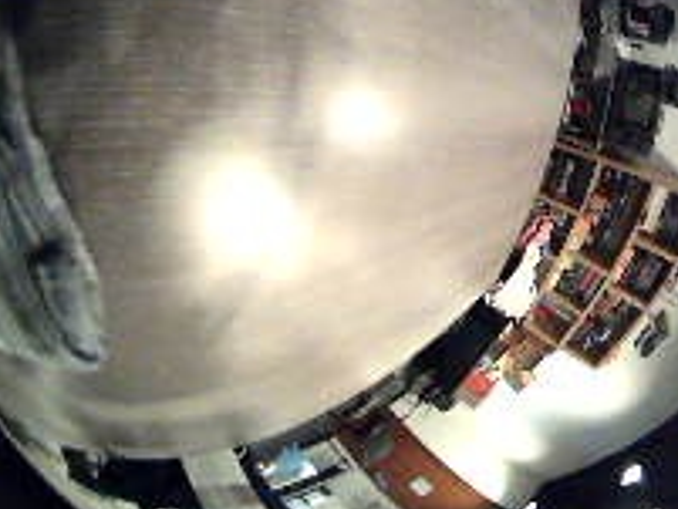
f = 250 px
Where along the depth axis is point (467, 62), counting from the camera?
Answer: Estimated at 10.7 cm.
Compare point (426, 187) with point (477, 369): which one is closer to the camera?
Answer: Point (426, 187), I think.
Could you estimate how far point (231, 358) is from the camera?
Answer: Close to 16.1 cm.
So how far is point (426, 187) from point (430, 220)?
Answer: Straight line: 3.3 cm.
